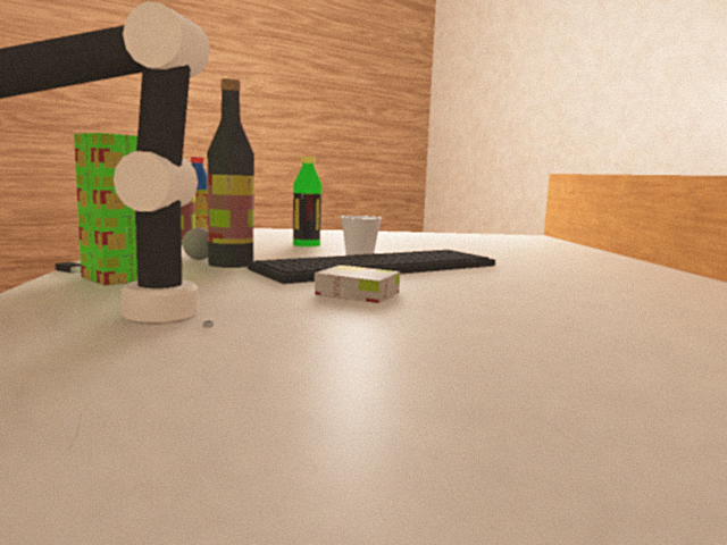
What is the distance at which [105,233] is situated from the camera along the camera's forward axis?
2.434 feet

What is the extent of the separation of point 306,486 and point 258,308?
389 millimetres

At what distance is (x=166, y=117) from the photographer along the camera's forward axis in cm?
55.5

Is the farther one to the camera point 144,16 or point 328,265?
point 328,265

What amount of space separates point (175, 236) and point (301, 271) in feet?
0.869

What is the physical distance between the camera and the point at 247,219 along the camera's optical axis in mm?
925

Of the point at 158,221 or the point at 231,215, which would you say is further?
the point at 231,215

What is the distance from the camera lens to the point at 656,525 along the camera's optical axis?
270 millimetres

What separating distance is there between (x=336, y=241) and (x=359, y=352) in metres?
0.837

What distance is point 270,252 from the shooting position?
43.78 inches

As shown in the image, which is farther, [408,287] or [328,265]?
[328,265]

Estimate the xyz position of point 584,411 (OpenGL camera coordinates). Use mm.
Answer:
(157, -99, -400)

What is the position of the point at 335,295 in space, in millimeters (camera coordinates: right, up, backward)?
(-36, -30, -733)

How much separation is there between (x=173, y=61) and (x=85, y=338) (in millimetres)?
273

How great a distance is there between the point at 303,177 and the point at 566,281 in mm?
575

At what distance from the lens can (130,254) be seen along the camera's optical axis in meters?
0.771

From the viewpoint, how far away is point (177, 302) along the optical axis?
22.89 inches

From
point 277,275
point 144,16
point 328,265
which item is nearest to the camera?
point 144,16

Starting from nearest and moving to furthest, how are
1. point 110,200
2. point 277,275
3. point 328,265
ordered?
1. point 110,200
2. point 277,275
3. point 328,265

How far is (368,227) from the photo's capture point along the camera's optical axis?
1066 mm

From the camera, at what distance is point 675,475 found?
0.317m

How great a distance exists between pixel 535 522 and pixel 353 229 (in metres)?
0.829

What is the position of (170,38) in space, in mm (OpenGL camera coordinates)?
(-181, 220, -528)
